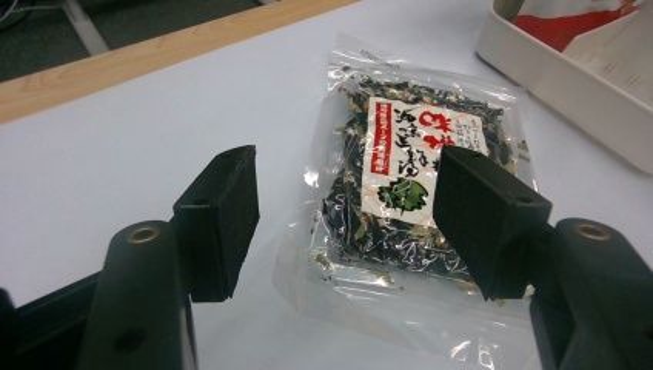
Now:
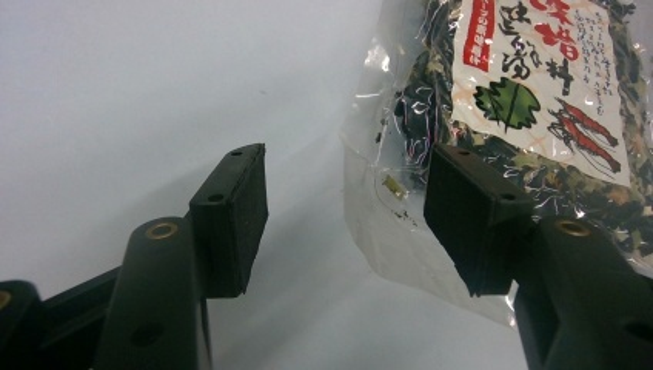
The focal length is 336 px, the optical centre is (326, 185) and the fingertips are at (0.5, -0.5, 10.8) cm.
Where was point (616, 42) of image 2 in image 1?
[488, 138]
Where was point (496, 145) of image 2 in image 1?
[396, 224]
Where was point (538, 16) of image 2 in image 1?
[425, 130]
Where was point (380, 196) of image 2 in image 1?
[311, 267]
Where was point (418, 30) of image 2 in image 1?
[339, 154]
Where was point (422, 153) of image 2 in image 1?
[342, 236]
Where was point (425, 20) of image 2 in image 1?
[343, 148]
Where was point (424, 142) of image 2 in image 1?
[342, 230]
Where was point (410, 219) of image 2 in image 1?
[333, 281]
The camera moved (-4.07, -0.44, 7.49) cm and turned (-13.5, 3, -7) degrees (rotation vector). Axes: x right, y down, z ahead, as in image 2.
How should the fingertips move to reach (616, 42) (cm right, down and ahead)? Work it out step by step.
Match in image 1: (488, 138)
Lens distortion: small
Without the rotation = (488, 138) rotated by (13.5, -3, 7) degrees = (485, 76)
Disparity in x = 485 - 616 = -131 px
Pixels from centre = 485 - 326 = 159 px
Depth = (focal length · move right - pixels from centre · move ahead) / disparity = (336 · (-4.07) - 159 · 7.49) / (-131) = (-1367.52 - 1190.91) / (-131) = -2558.43 / (-131) = 19.5 cm
Right of the camera ≈ 17.0 cm
Down from the camera ≈ -8.4 cm
Offset = (right, down, depth) - fingertips = (17.0, -8.4, 19.5) - (0.5, -0.5, 10.8) = (16.5, -7.9, 8.7) cm
Between the fingers? no
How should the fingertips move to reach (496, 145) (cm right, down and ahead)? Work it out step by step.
Match in image 1: (396, 224)
Lens distortion: small
Without the rotation = (396, 224) rotated by (13.5, -3, 7) degrees = (377, 152)
Disparity in x = 377 - 496 = -119 px
Pixels from centre = 377 - 326 = 51 px
Depth = (focal length · move right - pixels from centre · move ahead) / disparity = (336 · (-4.07) - 51 · 7.49) / (-119) = (-1367.52 - 381.99) / (-119) = -1749.51 / (-119) = 14.7 cm
Right of the camera = (x - centre x) · depth / focal length = (496 - 326) · 14.7 / 336 = 7.4 cm
Down from the camera = (y - centre y) · depth / focal length = (145 - 185) · 14.7 / 336 = -1.8 cm
Offset = (right, down, depth) - fingertips = (7.4, -1.8, 14.7) - (0.5, -0.5, 10.8) = (6.9, -1.3, 3.9) cm
Between the fingers? no
